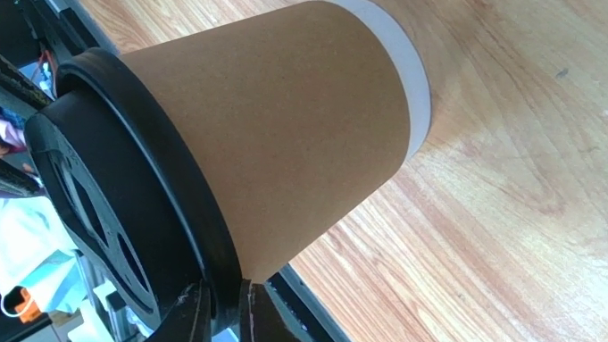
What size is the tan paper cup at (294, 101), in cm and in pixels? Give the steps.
Real size ≈ 6.3 cm
Opposite edges: (248, 19), (354, 206)
Size in the image = √((354 - 248)² + (206 - 19)²) = 215 px
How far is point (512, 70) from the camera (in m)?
0.15
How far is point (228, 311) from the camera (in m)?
0.14
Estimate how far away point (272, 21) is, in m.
0.17
